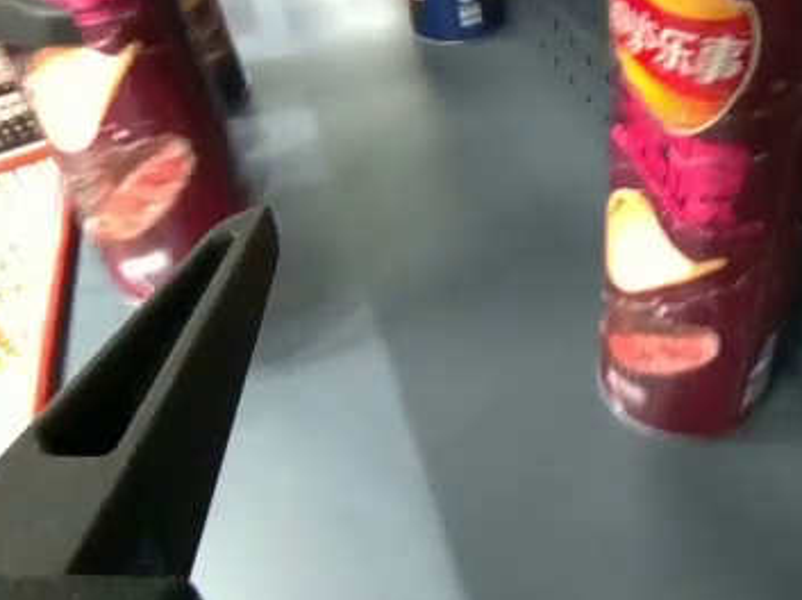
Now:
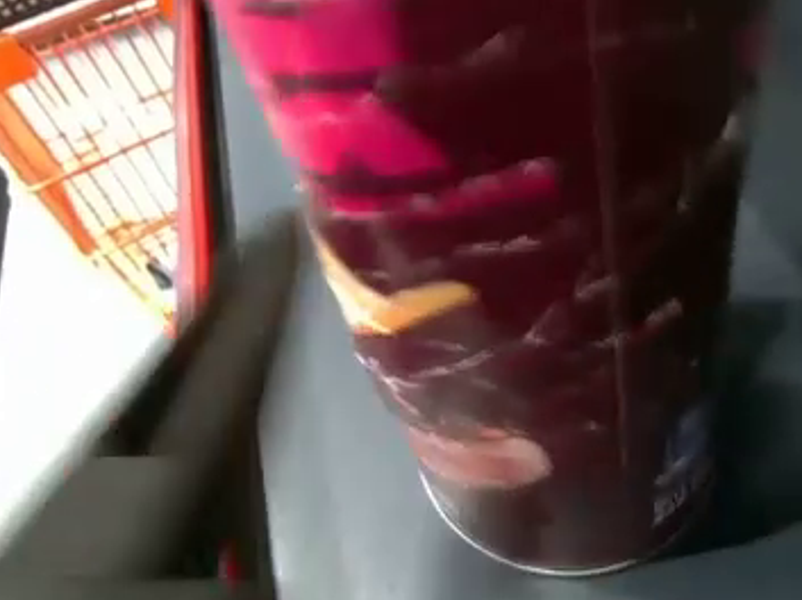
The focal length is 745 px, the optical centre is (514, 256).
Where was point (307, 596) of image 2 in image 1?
out of view
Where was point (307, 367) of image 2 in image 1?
hidden
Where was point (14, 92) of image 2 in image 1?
out of view
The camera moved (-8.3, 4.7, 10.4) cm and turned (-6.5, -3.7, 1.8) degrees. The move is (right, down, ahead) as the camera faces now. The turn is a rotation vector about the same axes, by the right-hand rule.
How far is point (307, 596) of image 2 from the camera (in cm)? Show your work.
In image 1: out of view, so can't triangulate
Depth ≈ 15.8 cm
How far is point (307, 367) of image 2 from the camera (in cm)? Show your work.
In image 1: hidden, so can't triangulate
Depth ≈ 19.1 cm
